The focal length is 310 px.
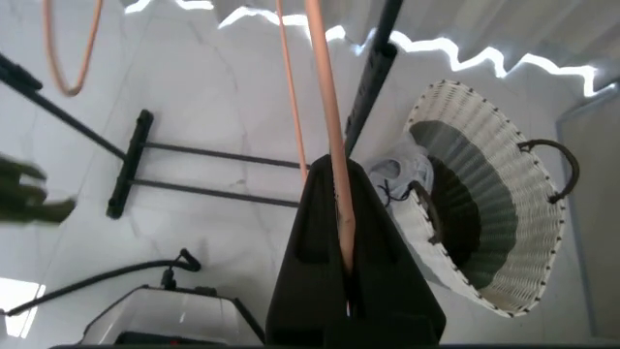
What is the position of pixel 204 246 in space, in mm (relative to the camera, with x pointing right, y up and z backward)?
(-343, -237, -1036)

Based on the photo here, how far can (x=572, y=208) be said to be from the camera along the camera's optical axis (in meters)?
1.082

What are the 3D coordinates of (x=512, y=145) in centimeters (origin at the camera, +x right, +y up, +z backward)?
(46.4, 6.6, -70.7)

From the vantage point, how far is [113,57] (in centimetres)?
125.1

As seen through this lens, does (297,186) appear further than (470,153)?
Yes

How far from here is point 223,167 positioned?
3.694 ft

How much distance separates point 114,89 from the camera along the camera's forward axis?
3.957 feet

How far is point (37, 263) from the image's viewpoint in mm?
1000

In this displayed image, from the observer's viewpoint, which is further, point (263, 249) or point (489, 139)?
point (263, 249)

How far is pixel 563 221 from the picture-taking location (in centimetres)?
62.0

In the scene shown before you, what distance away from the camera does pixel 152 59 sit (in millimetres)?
1255

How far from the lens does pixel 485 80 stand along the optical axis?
1.245m

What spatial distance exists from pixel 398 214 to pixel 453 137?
313 mm

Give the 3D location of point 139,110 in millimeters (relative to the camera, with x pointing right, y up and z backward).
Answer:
(-642, 248, -1185)

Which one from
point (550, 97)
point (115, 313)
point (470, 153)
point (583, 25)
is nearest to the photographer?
point (115, 313)

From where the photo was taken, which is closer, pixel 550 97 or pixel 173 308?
pixel 173 308

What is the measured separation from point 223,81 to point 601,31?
130.7cm

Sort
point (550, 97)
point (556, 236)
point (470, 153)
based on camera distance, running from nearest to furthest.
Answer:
point (556, 236), point (470, 153), point (550, 97)

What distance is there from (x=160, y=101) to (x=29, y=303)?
783mm

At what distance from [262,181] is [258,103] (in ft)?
1.031

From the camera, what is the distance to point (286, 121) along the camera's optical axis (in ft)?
3.887

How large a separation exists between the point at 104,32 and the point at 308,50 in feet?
2.788

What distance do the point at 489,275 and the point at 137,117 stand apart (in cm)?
124.9
